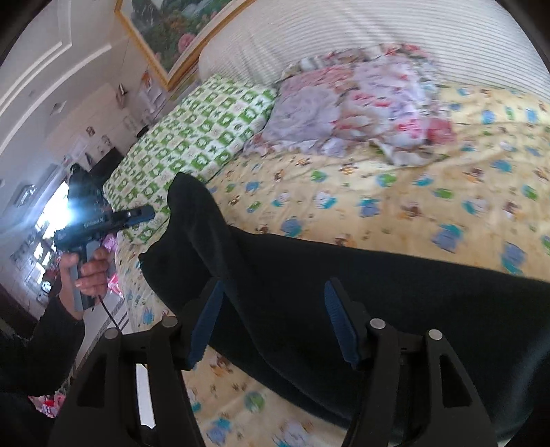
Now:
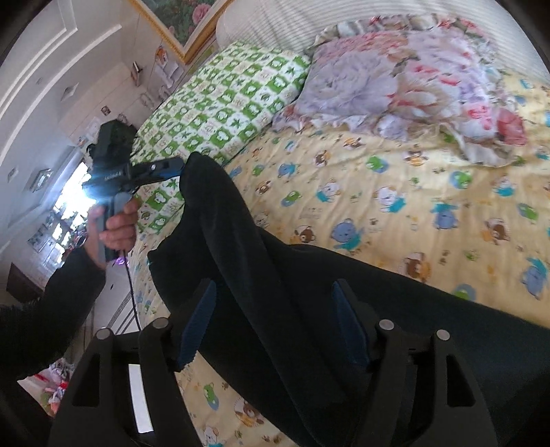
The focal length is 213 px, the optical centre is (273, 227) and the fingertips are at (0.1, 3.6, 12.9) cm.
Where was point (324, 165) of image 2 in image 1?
[280, 180]
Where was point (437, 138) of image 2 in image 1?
[369, 152]
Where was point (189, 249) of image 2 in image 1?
[174, 252]
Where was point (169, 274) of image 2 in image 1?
[157, 272]
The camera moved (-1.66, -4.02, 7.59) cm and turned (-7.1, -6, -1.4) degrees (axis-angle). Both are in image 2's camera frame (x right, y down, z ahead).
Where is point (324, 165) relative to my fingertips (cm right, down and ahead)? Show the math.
In image 1: (280, 180)
Lens distortion: too large to triangulate
Estimated depth ≈ 26.9 cm
Right of the camera ≈ 6.9 cm
Down from the camera ≈ -8.2 cm
Offset = (right, down, depth) - fingertips = (6.9, -8.2, 26.9) - (0.1, 3.6, 12.9) = (6.8, -11.8, 14.0) cm
Between the fingers? no
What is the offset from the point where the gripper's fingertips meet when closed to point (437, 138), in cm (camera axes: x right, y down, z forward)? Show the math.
In image 1: (369, 152)
Lens distortion: too large to triangulate
Estimated depth ≈ 18.1 cm
Right of the camera ≈ 19.7 cm
Down from the camera ≈ -10.6 cm
Offset = (right, down, depth) - fingertips = (19.7, -10.6, 18.1) - (0.1, 3.6, 12.9) = (19.6, -14.2, 5.2) cm
Between the fingers? no
